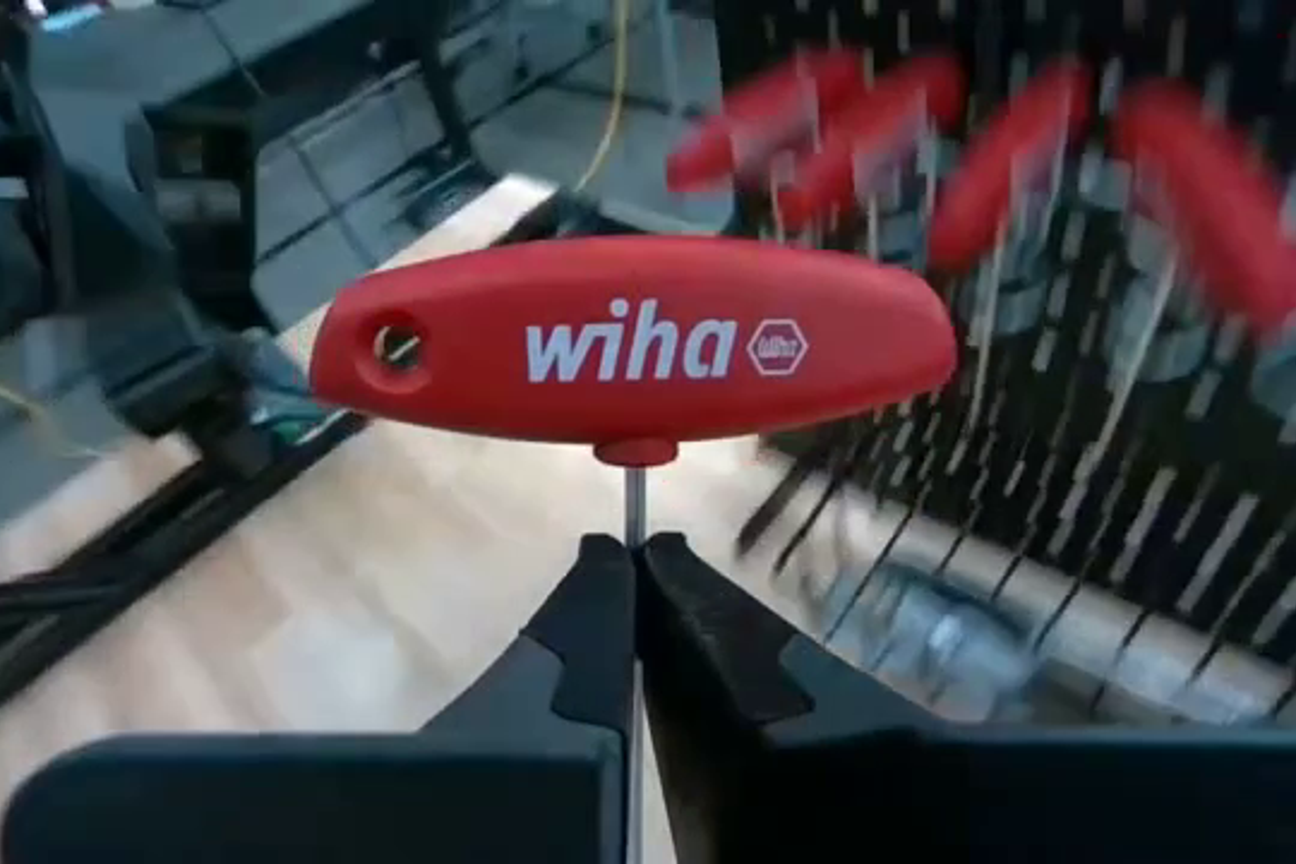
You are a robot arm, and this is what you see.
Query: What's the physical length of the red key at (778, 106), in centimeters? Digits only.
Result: 7.7
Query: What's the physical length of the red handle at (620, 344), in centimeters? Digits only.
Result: 7.7
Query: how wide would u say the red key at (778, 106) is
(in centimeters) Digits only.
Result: 2.6
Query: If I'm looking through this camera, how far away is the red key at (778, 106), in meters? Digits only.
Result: 0.255
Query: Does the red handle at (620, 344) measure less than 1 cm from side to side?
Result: No
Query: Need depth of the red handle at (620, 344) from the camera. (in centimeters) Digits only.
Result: 8.8
